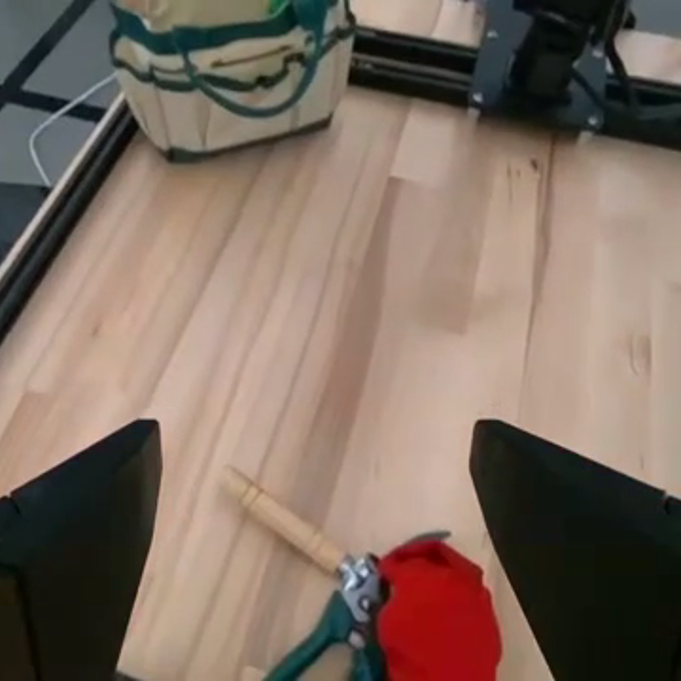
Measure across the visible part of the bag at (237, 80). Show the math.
Actual span ≈ 20.1 cm
Edges: (118, 80), (347, 80)
Span in the image = 347 − 118 = 229 px
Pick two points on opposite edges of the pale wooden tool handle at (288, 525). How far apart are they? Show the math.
Actual span ≈ 9.1 cm
Edges: (224, 476), (340, 564)
Span in the image = √((340 − 224)² + (564 − 476)²) = 146 px
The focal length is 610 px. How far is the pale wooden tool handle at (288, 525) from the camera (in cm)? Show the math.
Depth = focal length × actual span / span in the image = 610 × 9.1 / 146 = 38.0 cm
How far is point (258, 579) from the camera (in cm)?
38.6
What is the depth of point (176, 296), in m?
0.499
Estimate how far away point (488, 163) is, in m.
0.574
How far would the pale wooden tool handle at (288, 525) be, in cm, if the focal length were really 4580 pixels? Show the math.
Depth = focal length × actual span / span in the image = 4580 × 9.1 / 146 = 285.5 cm
